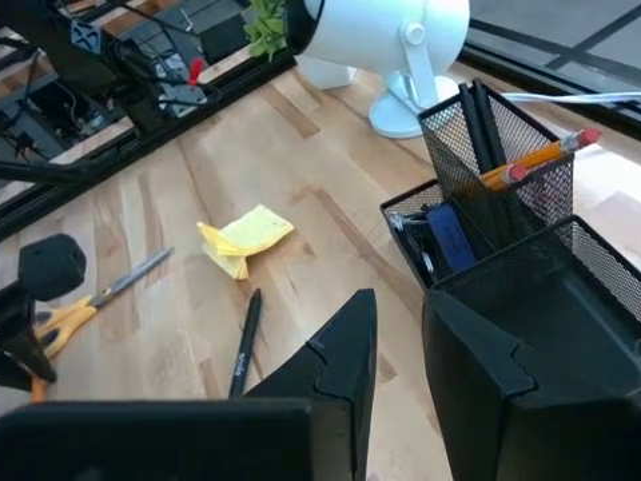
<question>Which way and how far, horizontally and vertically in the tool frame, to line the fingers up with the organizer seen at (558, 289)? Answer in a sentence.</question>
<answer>To center the organizer seen at (558, 289) on the tool axis, the gripper moves 12 centimetres right and 8 centimetres down.</answer>
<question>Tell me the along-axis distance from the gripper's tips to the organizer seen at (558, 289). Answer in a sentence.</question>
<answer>The forward distance from the fingertips along the gripper's axis to the organizer seen at (558, 289) is 16 centimetres.</answer>
